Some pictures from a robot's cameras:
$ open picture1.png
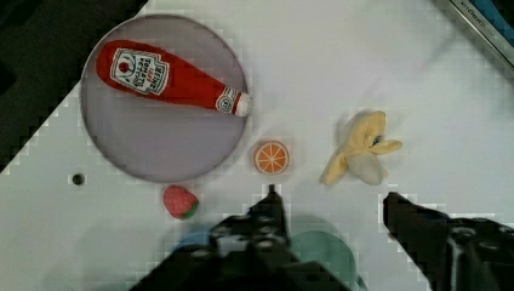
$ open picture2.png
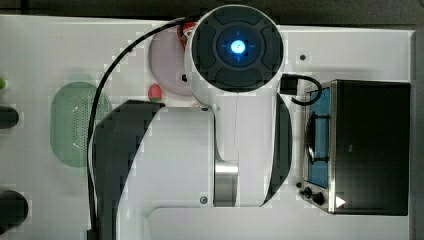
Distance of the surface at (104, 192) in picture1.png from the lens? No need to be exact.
Approx. 56 cm

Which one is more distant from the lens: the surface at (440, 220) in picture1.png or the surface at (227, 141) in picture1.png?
The surface at (227, 141) in picture1.png

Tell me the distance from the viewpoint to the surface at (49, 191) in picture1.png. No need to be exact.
Approx. 56 cm

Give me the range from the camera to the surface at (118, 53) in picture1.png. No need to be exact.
Approx. 51 cm

